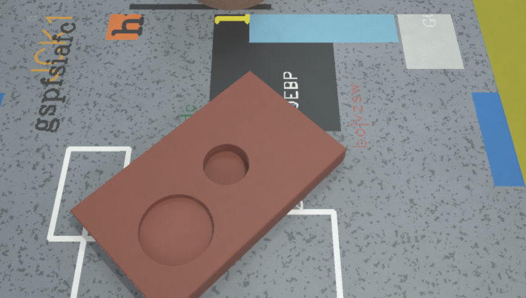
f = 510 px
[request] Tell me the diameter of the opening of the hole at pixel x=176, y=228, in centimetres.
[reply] 3.5 cm
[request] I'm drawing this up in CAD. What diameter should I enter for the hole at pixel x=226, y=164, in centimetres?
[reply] 2.3 cm
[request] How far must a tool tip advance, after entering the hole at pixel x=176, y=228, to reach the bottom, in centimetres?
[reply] 0.4 cm
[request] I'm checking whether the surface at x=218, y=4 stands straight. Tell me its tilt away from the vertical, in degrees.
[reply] 0 degrees
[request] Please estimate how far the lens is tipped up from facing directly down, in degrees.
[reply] 30 degrees
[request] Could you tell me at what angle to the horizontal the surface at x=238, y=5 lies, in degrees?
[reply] 90 degrees
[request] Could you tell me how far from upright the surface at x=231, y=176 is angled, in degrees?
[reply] 90 degrees
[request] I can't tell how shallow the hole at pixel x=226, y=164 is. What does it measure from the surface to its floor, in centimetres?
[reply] 0.7 cm
